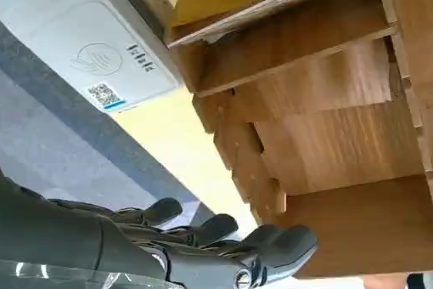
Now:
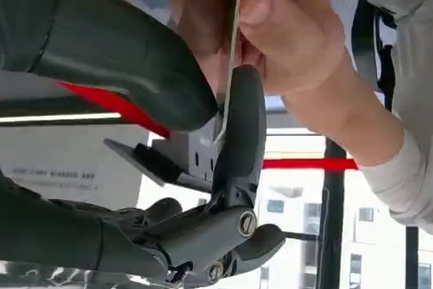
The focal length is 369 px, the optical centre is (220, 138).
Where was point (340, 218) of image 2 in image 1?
out of view
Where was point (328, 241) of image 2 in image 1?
out of view
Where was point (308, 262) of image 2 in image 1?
out of view
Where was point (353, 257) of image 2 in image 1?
out of view
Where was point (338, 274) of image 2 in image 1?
out of view
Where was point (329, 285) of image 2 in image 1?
out of view
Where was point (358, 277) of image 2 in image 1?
out of view
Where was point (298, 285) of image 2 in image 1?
out of view
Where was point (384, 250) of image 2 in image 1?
out of view
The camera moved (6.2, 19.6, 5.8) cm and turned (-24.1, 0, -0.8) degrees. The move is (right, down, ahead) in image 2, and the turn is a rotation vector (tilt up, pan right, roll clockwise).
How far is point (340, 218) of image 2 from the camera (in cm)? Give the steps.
Match in image 1: out of view, so can't triangulate
Depth ≈ 308.7 cm
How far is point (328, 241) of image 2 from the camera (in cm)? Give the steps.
Match in image 1: out of view, so can't triangulate
Depth ≈ 303.5 cm
